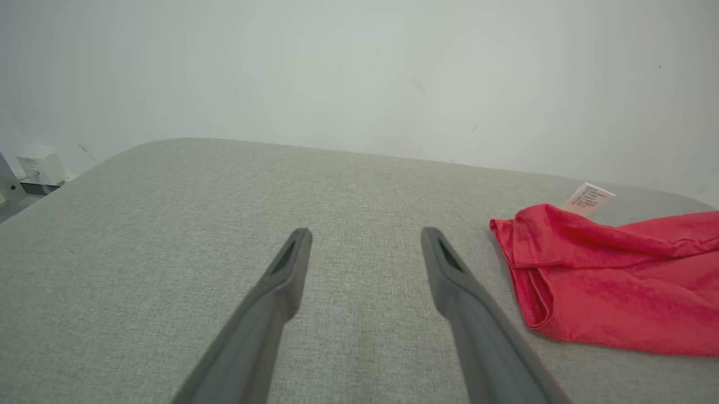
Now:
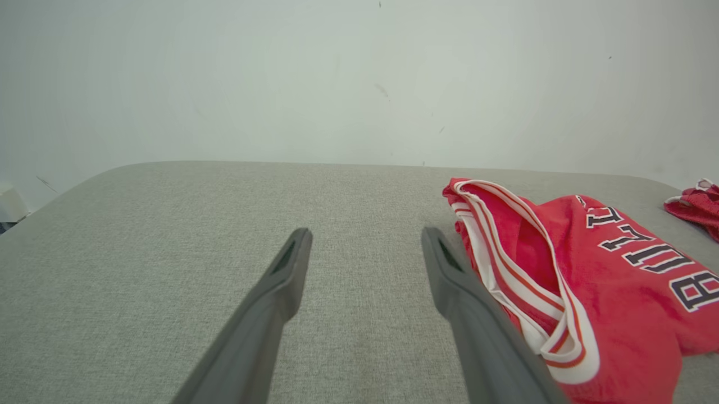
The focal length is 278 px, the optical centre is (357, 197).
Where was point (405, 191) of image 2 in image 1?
[438, 186]
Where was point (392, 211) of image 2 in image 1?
[425, 204]
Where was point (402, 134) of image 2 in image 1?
[432, 130]
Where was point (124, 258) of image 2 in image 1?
[166, 225]
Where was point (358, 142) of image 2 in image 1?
[387, 134]
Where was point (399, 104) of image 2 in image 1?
[432, 98]
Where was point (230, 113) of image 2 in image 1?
[264, 96]
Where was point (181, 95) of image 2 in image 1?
[219, 75]
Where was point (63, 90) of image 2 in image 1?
[107, 62]
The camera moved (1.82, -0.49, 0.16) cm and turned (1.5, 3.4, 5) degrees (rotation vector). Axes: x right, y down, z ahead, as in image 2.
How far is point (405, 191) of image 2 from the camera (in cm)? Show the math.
In image 1: (438, 186)
Lens distortion: small
Without the rotation = (438, 186) rotated by (-1.5, -3.4, -5) degrees = (419, 187)
Parallax in x = 419 - 405 = 14 px
Pixels from centre = 419 - 357 = 62 px
Depth = (focal length * move right - pixels from centre * move ahead) / parallax = (278 * 1.82 - 62 * 0.16) / 14 = (505.96 - 9.92) / 14 = 496.04 / 14 = 35.4 cm
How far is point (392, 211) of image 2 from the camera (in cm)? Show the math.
In image 1: (425, 204)
Lens distortion: small
Without the rotation = (425, 204) rotated by (-1.5, -3.4, -5) degrees = (408, 206)
Parallax in x = 408 - 392 = 16 px
Pixels from centre = 408 - 357 = 51 px
Depth = (focal length * move right - pixels from centre * move ahead) / parallax = (278 * 1.82 - 51 * 0.16) / 16 = (505.96 - 8.16) / 16 = 497.8 / 16 = 31.1 cm
